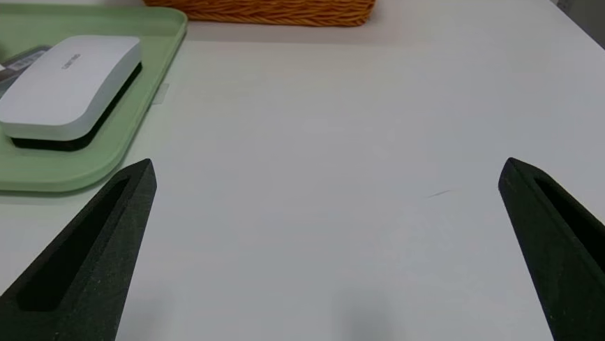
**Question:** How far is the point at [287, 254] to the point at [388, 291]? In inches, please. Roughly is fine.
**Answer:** Approximately 2 inches.

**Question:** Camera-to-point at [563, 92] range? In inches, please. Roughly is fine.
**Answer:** Roughly 15 inches.

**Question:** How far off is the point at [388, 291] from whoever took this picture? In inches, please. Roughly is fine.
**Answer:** Around 9 inches.

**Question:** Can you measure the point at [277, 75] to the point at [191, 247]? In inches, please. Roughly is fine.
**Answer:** It's about 7 inches.

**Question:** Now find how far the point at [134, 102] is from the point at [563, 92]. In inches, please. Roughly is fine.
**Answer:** roughly 13 inches

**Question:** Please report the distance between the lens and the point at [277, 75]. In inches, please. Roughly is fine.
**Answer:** Roughly 15 inches from the viewpoint.

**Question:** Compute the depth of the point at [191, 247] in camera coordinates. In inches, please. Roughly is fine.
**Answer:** Estimated at 9 inches.

